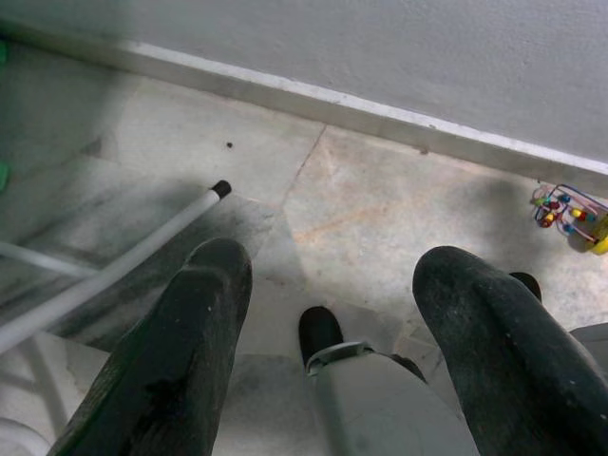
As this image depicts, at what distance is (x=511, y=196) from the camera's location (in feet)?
2.165

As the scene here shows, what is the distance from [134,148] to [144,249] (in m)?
0.228

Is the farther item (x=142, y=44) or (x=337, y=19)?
(x=142, y=44)

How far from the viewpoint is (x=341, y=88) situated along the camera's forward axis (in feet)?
1.935

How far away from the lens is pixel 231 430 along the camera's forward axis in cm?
63.1

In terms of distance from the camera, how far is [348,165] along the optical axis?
68.4 centimetres

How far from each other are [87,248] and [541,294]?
797 mm

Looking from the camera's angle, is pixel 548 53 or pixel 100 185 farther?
pixel 100 185

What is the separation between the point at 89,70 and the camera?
2.546 ft

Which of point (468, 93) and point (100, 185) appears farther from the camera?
point (100, 185)

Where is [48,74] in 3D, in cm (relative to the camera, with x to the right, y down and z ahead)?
(-54.8, -32.2, 80.4)

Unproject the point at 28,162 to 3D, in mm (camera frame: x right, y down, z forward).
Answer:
(-564, -129, 766)

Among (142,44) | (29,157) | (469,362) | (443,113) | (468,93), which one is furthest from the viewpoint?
(29,157)

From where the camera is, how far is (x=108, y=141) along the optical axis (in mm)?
735

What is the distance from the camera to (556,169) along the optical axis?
608 mm

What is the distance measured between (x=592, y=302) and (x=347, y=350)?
0.532m

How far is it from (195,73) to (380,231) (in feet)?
1.379

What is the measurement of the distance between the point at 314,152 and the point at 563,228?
0.443m

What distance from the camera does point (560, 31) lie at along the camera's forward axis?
0.374 meters

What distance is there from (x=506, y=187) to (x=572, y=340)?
0.677 m

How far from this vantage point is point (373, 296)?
652 millimetres

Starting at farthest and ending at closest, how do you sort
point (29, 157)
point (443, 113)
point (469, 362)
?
point (29, 157) → point (443, 113) → point (469, 362)

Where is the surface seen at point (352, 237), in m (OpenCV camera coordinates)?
(0.076, 0.017, 0.668)
